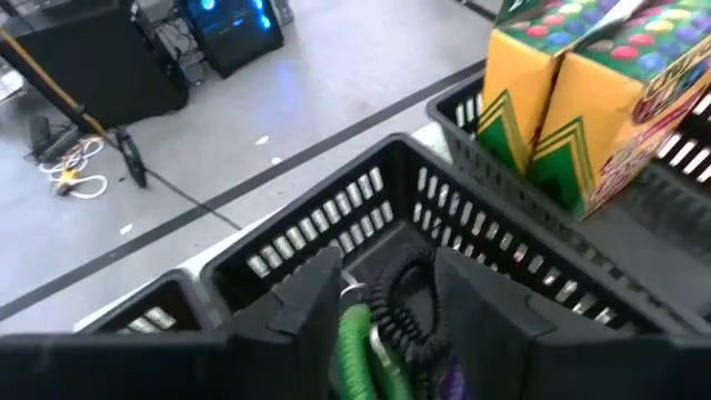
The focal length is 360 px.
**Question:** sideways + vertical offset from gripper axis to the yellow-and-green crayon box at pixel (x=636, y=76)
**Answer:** right 7.5cm; up 5.5cm

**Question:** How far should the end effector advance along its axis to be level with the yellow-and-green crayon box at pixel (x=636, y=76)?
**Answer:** 2.0cm

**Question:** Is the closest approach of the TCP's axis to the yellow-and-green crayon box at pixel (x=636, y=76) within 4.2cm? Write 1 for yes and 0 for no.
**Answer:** 0

